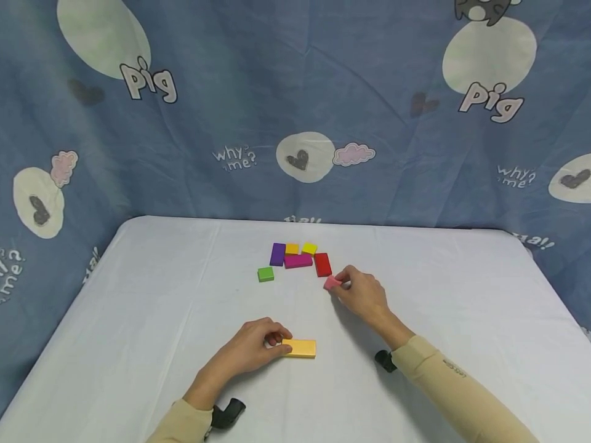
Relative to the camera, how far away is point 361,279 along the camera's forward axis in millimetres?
534

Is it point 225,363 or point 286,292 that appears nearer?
point 225,363

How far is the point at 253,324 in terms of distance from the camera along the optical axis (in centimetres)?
49.0

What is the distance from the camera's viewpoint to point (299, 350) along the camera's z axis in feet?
1.70

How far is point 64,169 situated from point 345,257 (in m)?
0.59

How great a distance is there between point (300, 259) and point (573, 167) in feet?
1.97

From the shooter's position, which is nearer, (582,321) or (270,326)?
(270,326)

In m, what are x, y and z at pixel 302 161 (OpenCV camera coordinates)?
(0.014, -0.138, 0.611)

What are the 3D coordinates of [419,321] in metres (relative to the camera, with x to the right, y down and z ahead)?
(0.244, 0.219, 0.580)

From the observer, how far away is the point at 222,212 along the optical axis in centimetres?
74.1

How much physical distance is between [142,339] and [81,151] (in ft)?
1.37

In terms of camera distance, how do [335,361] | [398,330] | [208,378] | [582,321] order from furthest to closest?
[582,321]
[335,361]
[398,330]
[208,378]

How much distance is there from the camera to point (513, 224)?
733 mm

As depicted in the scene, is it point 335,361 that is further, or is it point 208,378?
point 335,361

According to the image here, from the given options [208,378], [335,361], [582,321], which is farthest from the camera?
[582,321]

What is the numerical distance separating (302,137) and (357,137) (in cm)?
11.8

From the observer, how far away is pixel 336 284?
0.60m

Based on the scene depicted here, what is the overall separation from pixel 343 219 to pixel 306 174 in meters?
0.19

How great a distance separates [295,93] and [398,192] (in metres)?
0.36

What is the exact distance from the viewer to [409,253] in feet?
2.31

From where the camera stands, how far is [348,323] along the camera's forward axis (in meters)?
0.56

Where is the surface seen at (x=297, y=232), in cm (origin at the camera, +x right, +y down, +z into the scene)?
(0.6, 3.1, 73.1)

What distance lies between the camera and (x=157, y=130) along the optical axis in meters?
0.59
